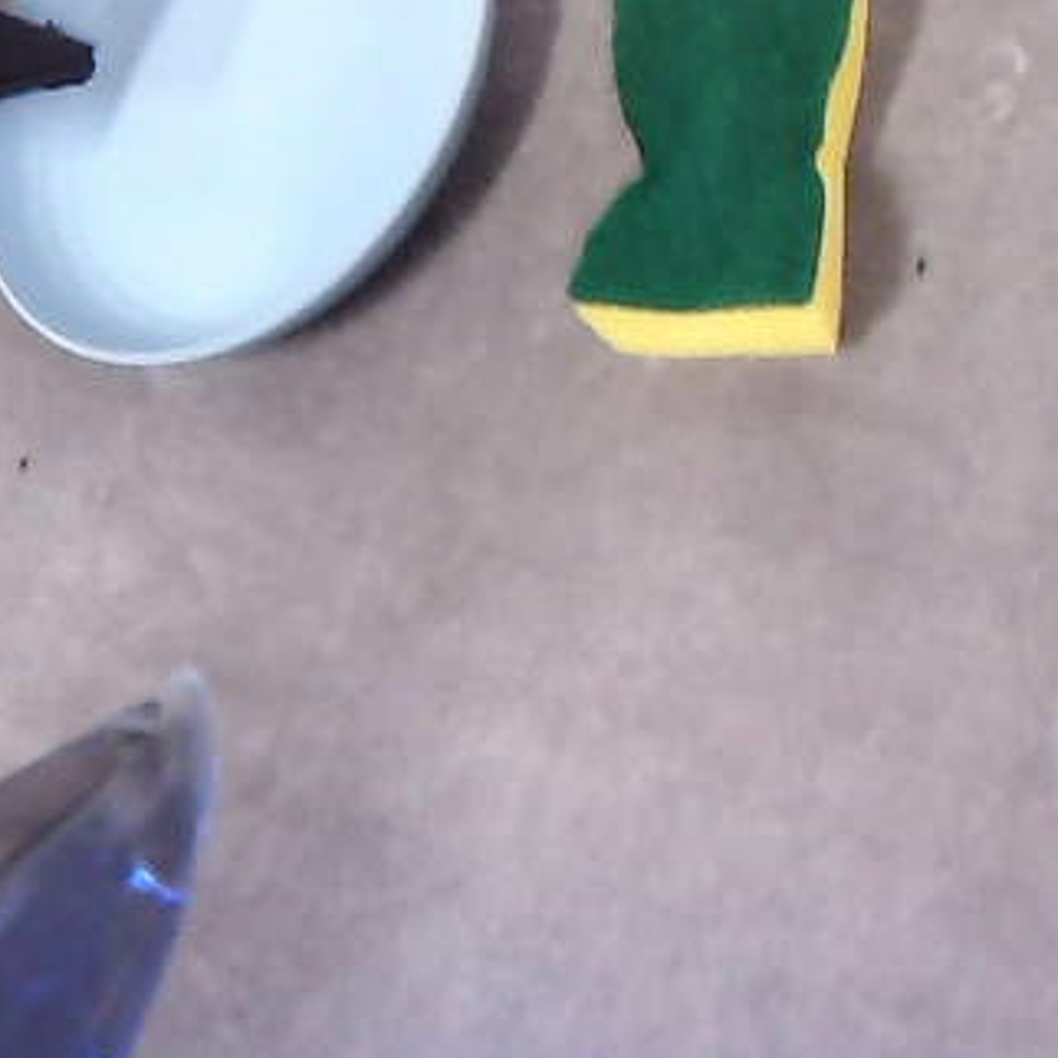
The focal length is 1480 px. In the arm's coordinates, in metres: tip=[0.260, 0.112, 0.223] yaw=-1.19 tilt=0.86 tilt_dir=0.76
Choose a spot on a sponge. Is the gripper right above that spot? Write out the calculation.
Sponge: at (724, 146)
Where the gripper would land: (1037, 930)
Offset right in the picture ≈ -0.050 m
Offset up in the picture ≈ 0.180 m
Picture right, in the arm's axes = (cos(yaw), sin(yaw)) = (cos(-1.19), sin(-1.19)) = (0.372, -0.928)
Picture up, in the arm's axes = (-sin(yaw), cos(yaw)) = (0.928, 0.372)
Move = offset right × picture right + offset up × picture up = -0.050 × (0.372, -0.928) + 0.180 × (0.928, 0.372) = (0.148, 0.113) m
Goal = tip + move = (0.260, 0.112) + (0.148, 0.113) = (0.408, 0.225) m
Length of the move = √(0.148² + 0.113²) = 0.186 m
Lined up (within 0.02 m)? 0.186 ≥ 0.02, so no
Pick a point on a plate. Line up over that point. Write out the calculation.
Plate: at (241, 60)
Where the gripper would land: (1037, 930)
Offset right in the picture ≈ -0.224 m
Offset up in the picture ≈ 0.274 m
Picture right, in the arm's axes = (cos(yaw), sin(yaw)) = (cos(-1.19), sin(-1.19)) = (0.372, -0.928)
Picture up, in the arm's axes = (-sin(yaw), cos(yaw)) = (0.928, 0.372)
Move = offset right × picture right + offset up × picture up = -0.224 × (0.372, -0.928) + 0.274 × (0.928, 0.372) = (0.171, 0.310) m
Goal = tip + move = (0.260, 0.112) + (0.171, 0.310) = (0.431, 0.422) m
Length of the move = √(0.171² + 0.310²) = 0.354 m
Lined up before moving (within 0.02 m)? 0.354 ≥ 0.02, so no
